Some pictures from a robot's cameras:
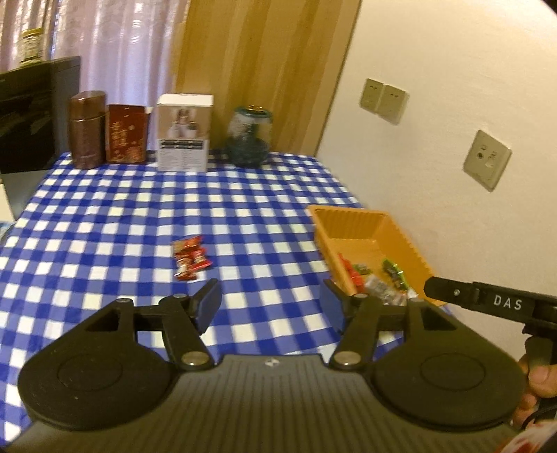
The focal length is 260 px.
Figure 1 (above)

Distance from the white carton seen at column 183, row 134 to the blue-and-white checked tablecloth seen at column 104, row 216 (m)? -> 0.269 meters
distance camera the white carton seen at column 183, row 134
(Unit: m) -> 0.576 meters
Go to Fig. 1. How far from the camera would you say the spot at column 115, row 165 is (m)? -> 0.593 meters
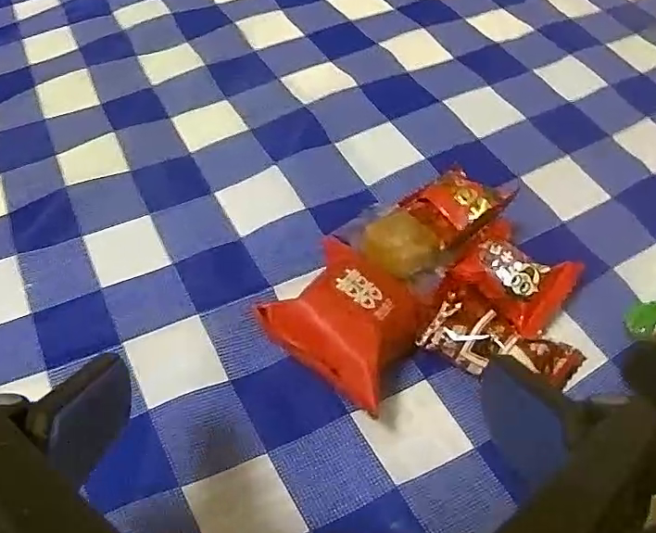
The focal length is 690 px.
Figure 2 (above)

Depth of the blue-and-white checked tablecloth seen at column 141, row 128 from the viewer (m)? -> 0.291 meters
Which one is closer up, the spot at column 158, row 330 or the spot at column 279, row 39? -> the spot at column 158, row 330
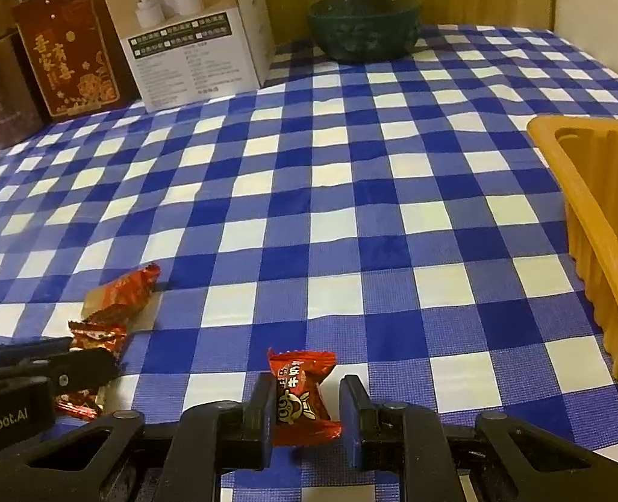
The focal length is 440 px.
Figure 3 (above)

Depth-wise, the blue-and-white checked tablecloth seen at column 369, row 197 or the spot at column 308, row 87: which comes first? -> the blue-and-white checked tablecloth seen at column 369, row 197
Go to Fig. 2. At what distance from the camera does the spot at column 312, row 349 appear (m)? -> 0.191 meters
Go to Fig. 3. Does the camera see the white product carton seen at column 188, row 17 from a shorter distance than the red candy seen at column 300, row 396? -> no
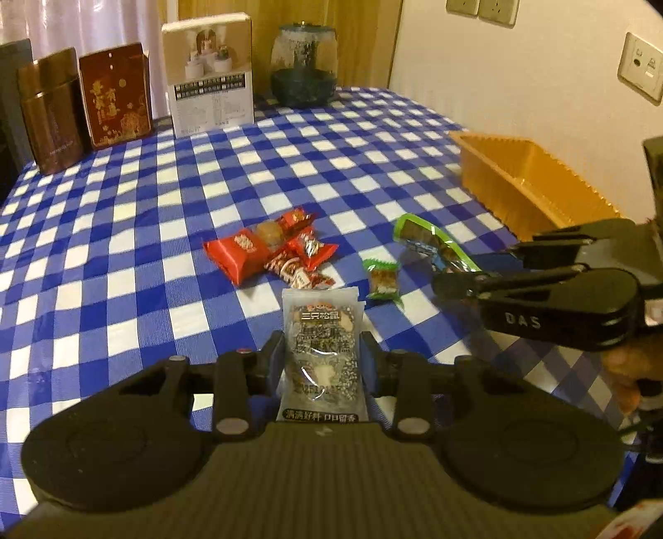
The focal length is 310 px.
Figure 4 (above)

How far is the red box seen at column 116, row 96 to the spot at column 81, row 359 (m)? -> 0.393 meters
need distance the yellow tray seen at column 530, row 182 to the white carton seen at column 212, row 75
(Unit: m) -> 0.520 meters
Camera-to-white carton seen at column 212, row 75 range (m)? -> 0.373 meters
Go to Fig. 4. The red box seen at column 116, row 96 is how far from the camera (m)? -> 0.342 meters
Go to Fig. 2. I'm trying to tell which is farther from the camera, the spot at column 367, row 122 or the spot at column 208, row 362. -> the spot at column 367, row 122
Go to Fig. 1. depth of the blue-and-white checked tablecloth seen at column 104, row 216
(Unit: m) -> 0.438 meters
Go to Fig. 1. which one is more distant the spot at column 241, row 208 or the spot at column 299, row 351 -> the spot at column 241, row 208
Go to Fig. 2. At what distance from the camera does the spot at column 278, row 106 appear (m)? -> 0.298 meters
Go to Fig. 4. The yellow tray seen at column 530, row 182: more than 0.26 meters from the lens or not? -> yes
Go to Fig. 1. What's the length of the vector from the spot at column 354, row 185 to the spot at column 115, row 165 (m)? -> 0.671 meters
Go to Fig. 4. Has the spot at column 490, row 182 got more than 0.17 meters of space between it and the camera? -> yes
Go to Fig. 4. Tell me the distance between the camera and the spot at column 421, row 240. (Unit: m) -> 0.214 meters
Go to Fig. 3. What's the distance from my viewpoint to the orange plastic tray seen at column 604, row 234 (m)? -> 0.135 meters
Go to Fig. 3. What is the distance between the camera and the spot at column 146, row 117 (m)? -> 0.442 meters
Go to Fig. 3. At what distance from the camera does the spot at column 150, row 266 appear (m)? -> 0.238 meters
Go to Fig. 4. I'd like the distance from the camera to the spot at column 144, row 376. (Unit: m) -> 0.076 meters
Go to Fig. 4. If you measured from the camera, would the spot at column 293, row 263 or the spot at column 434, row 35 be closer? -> the spot at column 293, row 263
